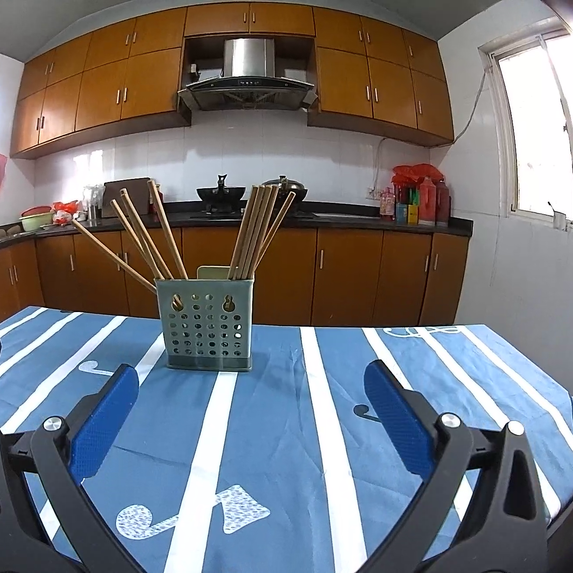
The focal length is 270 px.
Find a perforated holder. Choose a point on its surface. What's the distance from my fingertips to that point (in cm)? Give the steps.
Where the fingertips would meet: pixel (254, 361), depth ≈ 12.9 cm
Perforated holder: pixel (207, 315), depth ≈ 36.3 cm
Forward = object depth − fingertip depth = 36.3 − 12.9 = 23.4 cm
Right of the fingertips ≈ -6.2 cm
Down from the fingertips ≈ 0.3 cm
Distance = √(forward² + right² + down²) = √(23.4² + (-6.2)² + 0.3²) = 24.2 cm
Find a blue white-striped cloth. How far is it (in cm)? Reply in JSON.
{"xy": [258, 470], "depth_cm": 22.4}
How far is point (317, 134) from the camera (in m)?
1.808
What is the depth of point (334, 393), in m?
0.339
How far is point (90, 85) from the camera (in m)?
1.318
